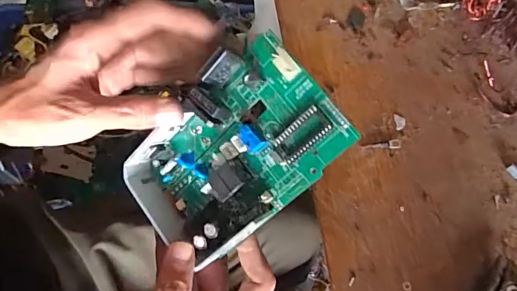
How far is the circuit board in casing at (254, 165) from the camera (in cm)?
25.7
